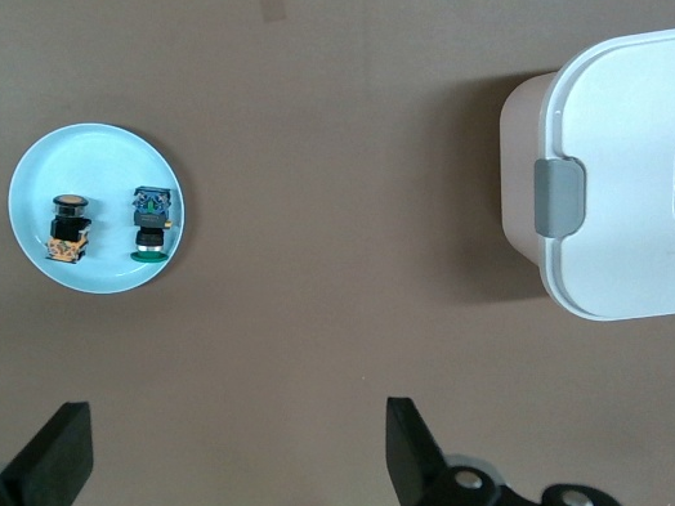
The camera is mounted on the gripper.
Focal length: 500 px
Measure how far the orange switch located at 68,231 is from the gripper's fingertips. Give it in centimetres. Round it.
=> 41 cm.
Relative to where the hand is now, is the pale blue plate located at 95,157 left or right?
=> Left.
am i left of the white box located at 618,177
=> Yes.
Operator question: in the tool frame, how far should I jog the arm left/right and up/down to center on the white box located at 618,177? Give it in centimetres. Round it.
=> Right 29 cm, up 8 cm.
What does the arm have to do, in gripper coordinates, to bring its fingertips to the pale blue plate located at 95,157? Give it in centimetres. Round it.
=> Left 18 cm, up 10 cm, forward 38 cm.
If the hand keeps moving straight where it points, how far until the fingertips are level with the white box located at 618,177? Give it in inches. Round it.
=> 9 in.
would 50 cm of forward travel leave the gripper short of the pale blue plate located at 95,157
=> No.
